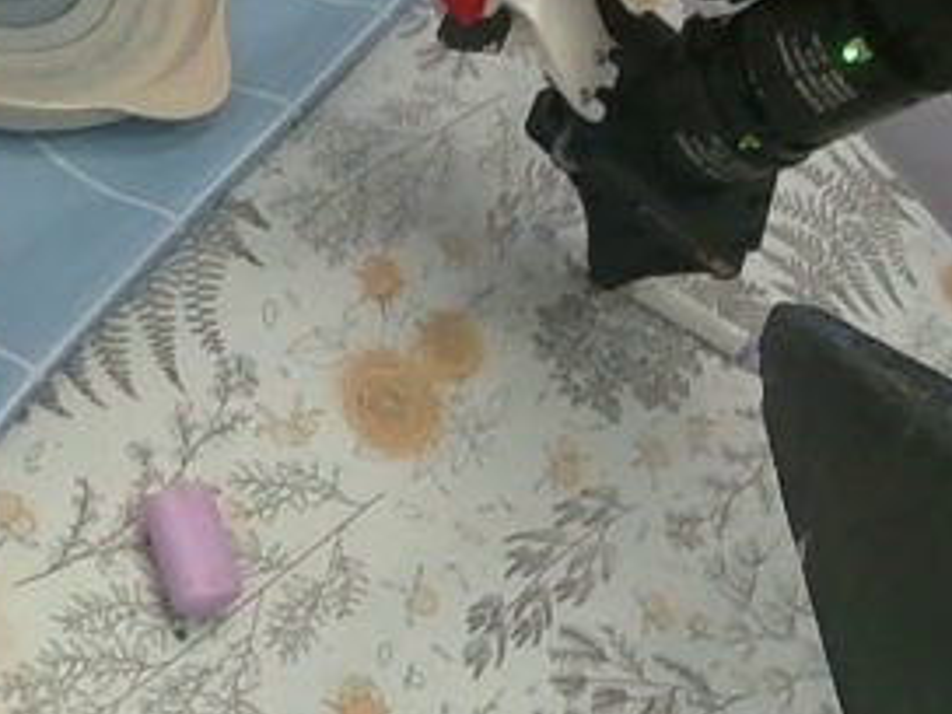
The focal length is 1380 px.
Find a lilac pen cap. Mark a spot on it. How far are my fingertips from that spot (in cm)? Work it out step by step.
Where the fingertips would meet: at (359, 333), depth ≈ 14.9 cm
Lilac pen cap: at (194, 554), depth ≈ 44.3 cm
Forward = object depth − fingertip depth = 44.3 − 14.9 = 29.4 cm
Right of the fingertips ≈ -5.6 cm
Down from the fingertips ≈ 10.7 cm
Straight-line distance = √(forward² + right² + down²) = √(29.4² + (-5.6)² + 10.7²) = 31.8 cm
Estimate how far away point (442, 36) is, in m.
0.494
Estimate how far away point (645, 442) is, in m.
0.569
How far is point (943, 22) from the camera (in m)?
0.407
